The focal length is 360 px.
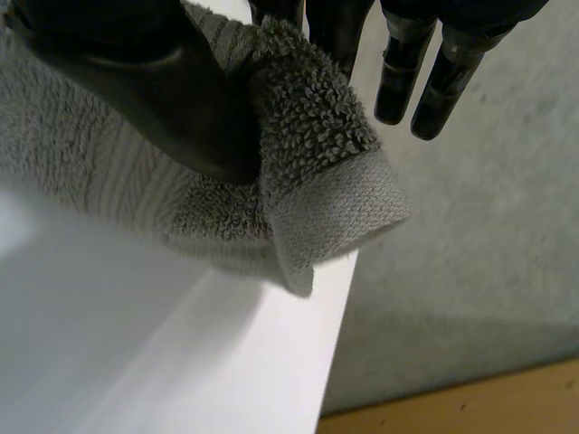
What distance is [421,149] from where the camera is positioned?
0.631 m

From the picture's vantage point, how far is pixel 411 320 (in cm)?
81.1

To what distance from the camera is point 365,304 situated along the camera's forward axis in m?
0.830

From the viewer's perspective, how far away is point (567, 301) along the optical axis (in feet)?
2.222

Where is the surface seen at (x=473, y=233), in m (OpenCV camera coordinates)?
(0.355, 0.037, 0.673)

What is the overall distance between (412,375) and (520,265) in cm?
39.4

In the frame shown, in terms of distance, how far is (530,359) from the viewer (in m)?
0.761

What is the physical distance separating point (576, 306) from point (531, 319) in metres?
0.081

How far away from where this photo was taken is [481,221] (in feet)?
2.155

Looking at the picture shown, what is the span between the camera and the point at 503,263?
0.682m

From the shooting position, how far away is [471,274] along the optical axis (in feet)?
2.339

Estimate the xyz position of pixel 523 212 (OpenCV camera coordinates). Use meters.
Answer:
(0.421, -0.004, 0.627)

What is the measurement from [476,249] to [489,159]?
0.181 meters

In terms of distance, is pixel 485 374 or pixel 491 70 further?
pixel 485 374

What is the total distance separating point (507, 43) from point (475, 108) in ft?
0.326

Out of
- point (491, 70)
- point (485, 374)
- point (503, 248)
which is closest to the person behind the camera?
point (491, 70)

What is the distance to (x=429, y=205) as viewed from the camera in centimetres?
67.5

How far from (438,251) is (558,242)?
0.202 meters

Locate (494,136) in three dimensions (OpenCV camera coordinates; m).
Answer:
(0.345, -0.129, 0.586)

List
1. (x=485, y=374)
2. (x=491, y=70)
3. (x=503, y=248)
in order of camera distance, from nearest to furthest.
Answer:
(x=491, y=70), (x=503, y=248), (x=485, y=374)

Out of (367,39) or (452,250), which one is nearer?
(367,39)

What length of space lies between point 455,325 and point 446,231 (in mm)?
240
